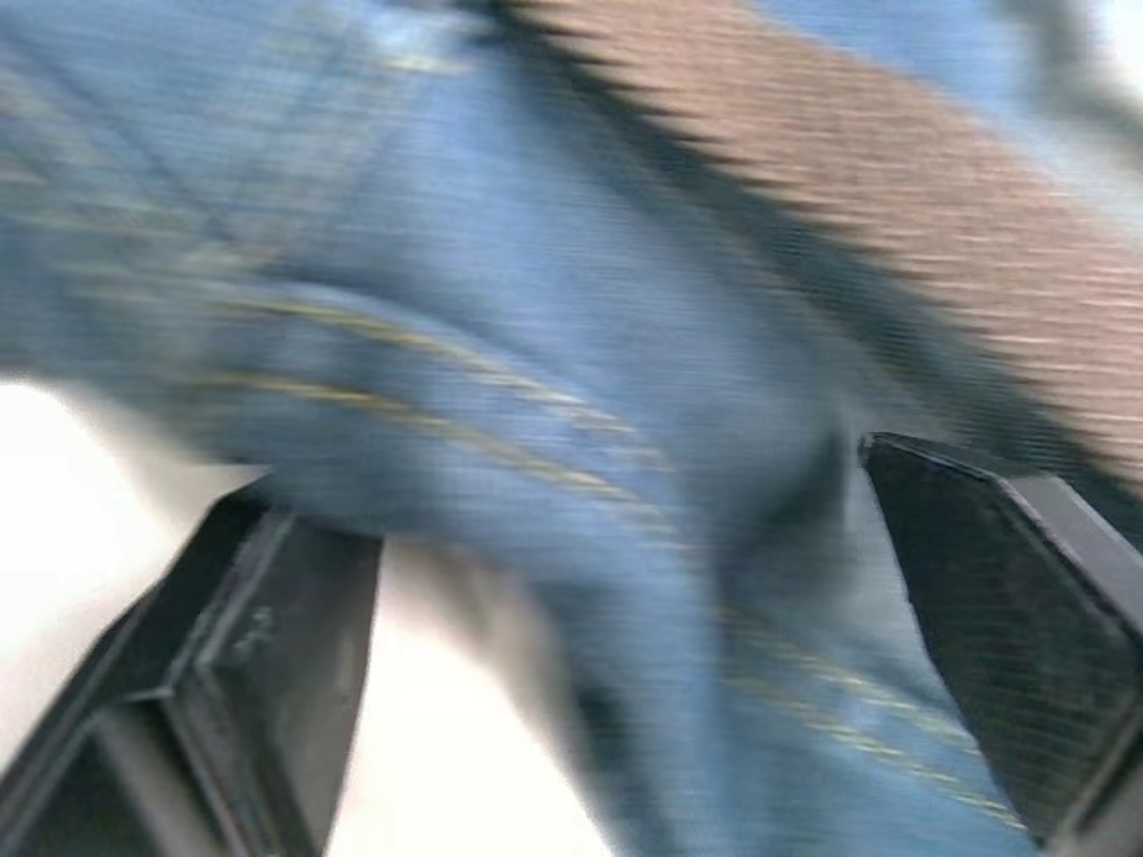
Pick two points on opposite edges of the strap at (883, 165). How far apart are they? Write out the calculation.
True size ≈ 2.0 cm
Endpoints: (830, 236), (937, 95)
Size in the image = √((937 − 830)² + (236 − 95)²) = 177 px
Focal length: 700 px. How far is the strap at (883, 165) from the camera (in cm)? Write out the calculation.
Depth = focal length × true size / size in the image = 700 × 2.0 / 177 = 7.9 cm
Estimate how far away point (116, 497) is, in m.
0.08
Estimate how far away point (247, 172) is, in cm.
6.7
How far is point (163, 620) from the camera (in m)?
0.06
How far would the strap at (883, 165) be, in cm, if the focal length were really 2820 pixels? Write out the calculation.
Depth = focal length × true size / size in the image = 2820 × 2.0 / 177 = 31.9 cm
